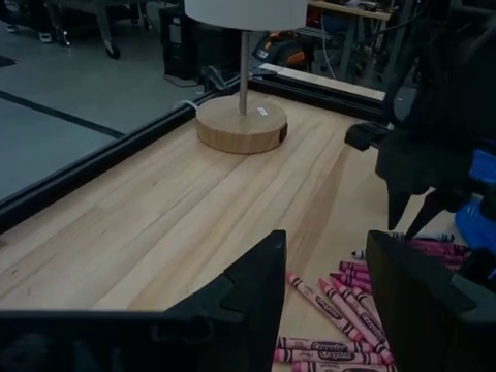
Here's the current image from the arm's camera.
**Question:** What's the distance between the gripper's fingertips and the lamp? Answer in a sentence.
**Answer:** The lamp is 40.1 cm away.

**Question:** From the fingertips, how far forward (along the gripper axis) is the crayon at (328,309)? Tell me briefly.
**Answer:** Close to 14.3 cm.

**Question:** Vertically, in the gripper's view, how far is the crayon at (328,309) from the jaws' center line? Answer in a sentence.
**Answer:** Offset is 14.4 cm down.

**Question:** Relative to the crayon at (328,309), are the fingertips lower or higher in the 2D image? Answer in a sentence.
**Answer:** In the 2D image, the fingertips appear higher than the crayon at (328,309).

